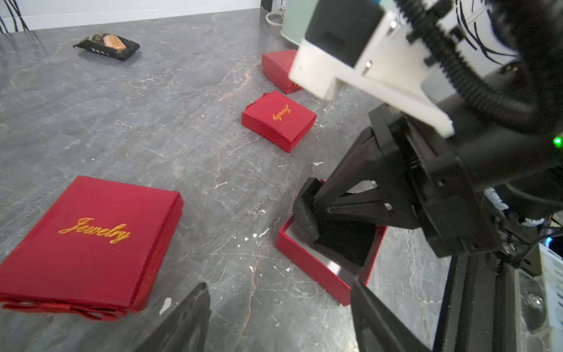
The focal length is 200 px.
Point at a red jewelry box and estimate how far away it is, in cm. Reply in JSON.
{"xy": [83, 267], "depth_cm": 13.1}
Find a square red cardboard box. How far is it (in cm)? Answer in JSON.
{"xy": [276, 118], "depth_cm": 29.1}
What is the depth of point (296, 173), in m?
0.26
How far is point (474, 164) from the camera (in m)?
0.10
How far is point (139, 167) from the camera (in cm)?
22.4
